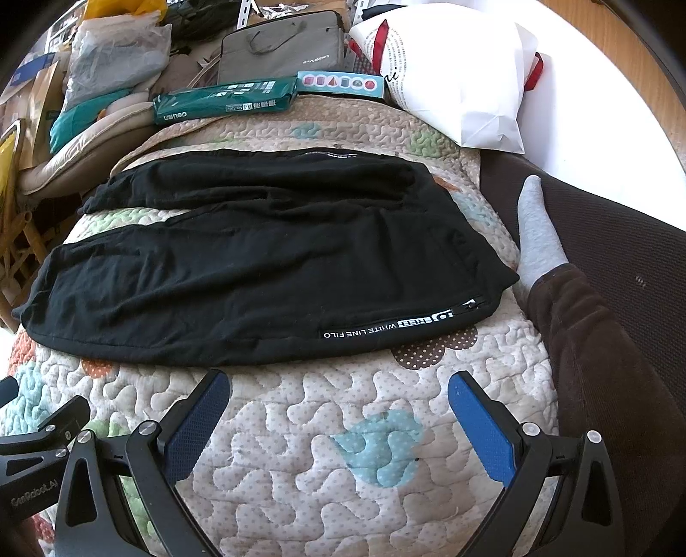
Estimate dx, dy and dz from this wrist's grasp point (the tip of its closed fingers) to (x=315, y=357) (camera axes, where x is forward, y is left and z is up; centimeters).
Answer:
(4.8, 1.7, -0.6)

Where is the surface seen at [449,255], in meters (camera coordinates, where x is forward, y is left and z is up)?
(0.251, -0.113, 0.041)

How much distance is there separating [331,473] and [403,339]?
4.28 inches

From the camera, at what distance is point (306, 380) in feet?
0.560

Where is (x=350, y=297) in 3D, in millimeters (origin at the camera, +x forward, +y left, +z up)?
(214, -9, -1)

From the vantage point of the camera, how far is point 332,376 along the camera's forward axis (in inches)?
6.89

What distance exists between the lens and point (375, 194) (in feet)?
0.978

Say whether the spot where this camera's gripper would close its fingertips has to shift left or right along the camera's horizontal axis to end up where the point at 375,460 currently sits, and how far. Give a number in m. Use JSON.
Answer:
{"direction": "right", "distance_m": 0.021}

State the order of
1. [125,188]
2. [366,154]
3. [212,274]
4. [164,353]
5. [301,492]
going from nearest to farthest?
[301,492]
[164,353]
[212,274]
[125,188]
[366,154]

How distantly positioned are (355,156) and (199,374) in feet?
1.205

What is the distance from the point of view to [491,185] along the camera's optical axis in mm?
420

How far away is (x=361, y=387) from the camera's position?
0.171m

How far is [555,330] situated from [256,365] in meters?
0.274

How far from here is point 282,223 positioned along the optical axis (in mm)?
259

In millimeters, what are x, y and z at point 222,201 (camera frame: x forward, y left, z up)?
(261, 131, 105)

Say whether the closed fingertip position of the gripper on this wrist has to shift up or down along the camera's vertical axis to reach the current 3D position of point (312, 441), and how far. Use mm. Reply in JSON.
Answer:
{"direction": "down", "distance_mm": 52}

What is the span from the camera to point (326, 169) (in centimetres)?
28.1

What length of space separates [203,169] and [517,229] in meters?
0.460

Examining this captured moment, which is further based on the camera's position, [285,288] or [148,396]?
[285,288]

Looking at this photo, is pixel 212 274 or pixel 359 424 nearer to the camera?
pixel 359 424

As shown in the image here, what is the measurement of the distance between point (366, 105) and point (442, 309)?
0.516m

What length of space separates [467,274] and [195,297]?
0.814 feet

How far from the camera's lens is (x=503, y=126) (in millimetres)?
344

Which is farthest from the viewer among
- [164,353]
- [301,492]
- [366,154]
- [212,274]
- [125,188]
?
[366,154]

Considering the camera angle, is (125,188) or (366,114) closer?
(125,188)

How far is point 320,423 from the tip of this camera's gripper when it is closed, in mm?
50

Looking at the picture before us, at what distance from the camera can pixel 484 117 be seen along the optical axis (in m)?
0.348
